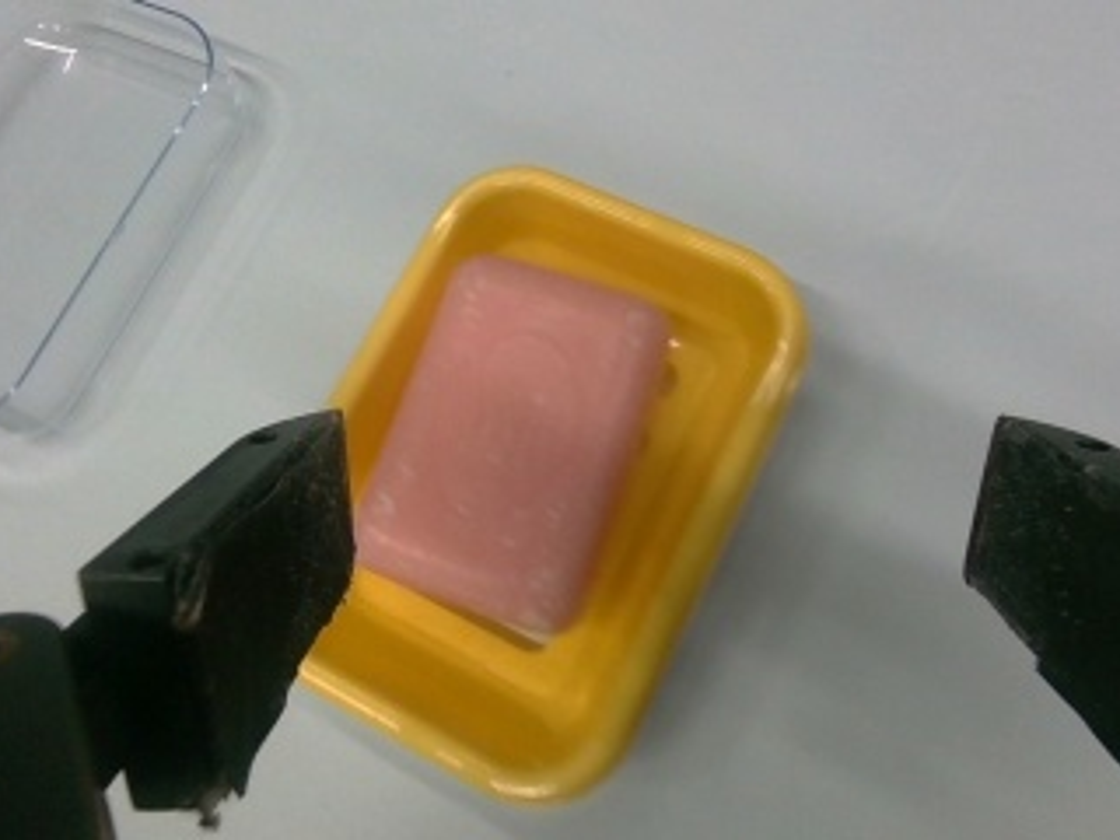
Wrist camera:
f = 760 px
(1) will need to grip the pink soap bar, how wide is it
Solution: 5.0cm
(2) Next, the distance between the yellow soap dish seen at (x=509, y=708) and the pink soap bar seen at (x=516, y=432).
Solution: 6.3cm
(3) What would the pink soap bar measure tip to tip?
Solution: 7.5cm
